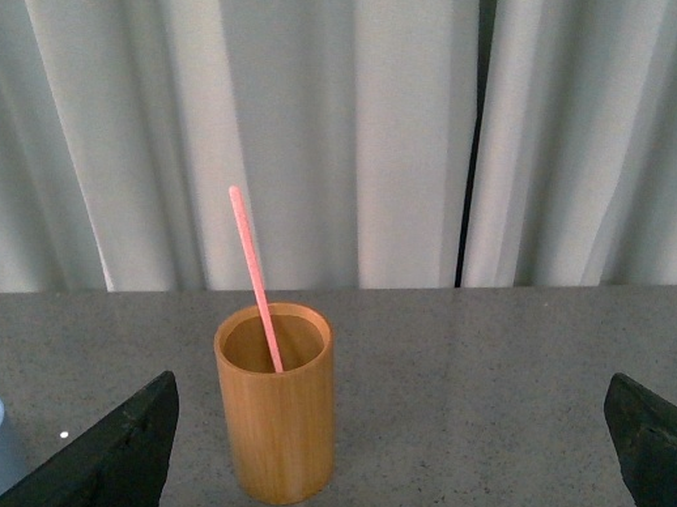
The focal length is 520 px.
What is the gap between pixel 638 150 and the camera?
571 mm

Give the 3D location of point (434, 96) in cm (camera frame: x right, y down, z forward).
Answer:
(9.6, -15.8, 52.7)

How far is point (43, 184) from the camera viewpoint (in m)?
0.640

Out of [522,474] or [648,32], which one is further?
[648,32]

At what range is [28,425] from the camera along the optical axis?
1.491ft

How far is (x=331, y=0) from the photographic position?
0.512 metres

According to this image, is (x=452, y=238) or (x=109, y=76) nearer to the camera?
(x=109, y=76)

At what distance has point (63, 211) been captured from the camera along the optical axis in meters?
0.657

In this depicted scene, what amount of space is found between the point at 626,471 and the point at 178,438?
41.2cm

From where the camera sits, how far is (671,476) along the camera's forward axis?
0.080 meters

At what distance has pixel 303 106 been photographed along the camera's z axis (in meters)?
0.554

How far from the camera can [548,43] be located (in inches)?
20.18

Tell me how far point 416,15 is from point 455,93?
0.085 metres

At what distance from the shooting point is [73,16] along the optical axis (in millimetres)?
486

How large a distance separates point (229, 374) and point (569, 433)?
11.80 inches

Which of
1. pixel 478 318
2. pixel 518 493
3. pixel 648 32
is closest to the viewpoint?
pixel 518 493

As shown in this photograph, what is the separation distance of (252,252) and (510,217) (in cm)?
34.4

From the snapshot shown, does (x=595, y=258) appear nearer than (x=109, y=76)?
No

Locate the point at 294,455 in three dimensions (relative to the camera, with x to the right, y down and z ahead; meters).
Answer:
(-0.030, 0.141, 0.357)

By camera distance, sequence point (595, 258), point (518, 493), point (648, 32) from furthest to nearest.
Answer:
point (595, 258)
point (648, 32)
point (518, 493)

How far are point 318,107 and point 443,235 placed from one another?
205mm

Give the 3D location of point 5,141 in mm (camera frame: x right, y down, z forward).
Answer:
(-378, -127, 591)

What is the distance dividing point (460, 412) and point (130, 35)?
0.485 metres
